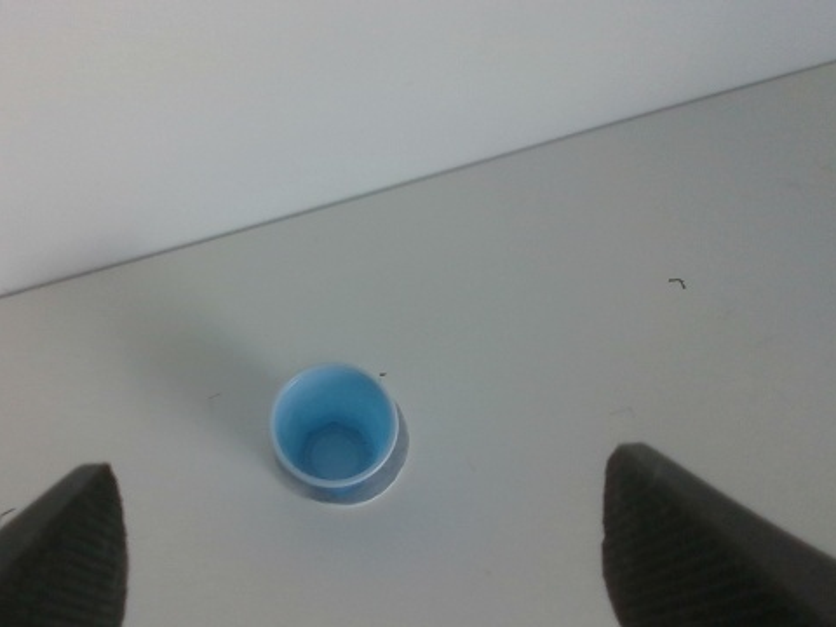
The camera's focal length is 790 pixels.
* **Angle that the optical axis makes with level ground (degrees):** 63 deg
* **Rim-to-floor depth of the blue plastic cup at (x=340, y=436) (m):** 0.072 m
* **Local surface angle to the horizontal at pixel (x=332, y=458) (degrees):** 4 deg
